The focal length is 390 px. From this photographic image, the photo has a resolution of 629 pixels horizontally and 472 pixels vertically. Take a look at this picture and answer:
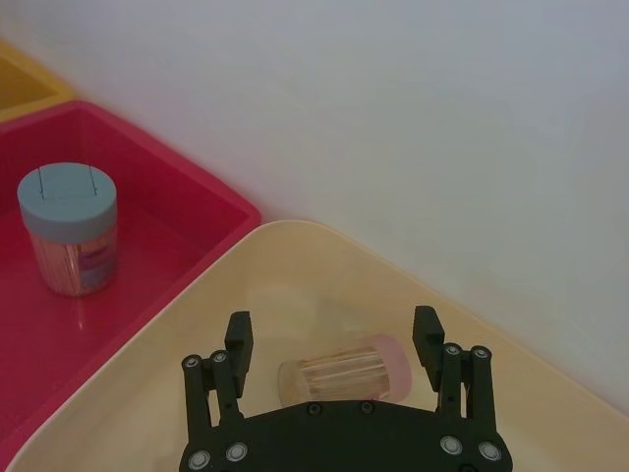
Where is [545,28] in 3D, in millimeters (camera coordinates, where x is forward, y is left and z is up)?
(165, -99, 90)

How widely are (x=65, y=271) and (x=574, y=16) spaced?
29.6cm

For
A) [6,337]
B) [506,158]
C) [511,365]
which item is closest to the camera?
[506,158]

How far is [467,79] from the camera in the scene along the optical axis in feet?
0.62

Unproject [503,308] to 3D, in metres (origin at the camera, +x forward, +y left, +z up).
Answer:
(0.249, -0.121, -0.047)

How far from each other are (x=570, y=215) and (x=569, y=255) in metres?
0.03

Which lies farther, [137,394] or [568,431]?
[568,431]

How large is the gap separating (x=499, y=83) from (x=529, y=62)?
0.01 m

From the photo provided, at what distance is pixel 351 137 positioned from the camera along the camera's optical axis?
0.790 ft

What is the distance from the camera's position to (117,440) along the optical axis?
0.20 meters

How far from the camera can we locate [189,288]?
21.0 cm

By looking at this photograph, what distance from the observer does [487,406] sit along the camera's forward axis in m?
0.12

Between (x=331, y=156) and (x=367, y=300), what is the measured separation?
10.8 centimetres

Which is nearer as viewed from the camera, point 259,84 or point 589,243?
point 589,243

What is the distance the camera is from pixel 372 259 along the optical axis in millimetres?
266

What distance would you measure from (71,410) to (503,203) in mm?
231

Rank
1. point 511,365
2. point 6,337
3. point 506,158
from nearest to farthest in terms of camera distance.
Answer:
point 506,158
point 6,337
point 511,365

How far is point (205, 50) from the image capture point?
0.26 m

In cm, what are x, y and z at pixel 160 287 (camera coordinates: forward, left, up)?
(27.8, 11.2, -3.7)

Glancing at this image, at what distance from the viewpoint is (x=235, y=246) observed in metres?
0.24

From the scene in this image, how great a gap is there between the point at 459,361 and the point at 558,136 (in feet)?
0.40

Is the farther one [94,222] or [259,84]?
[259,84]

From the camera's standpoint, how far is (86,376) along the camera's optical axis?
0.551 feet
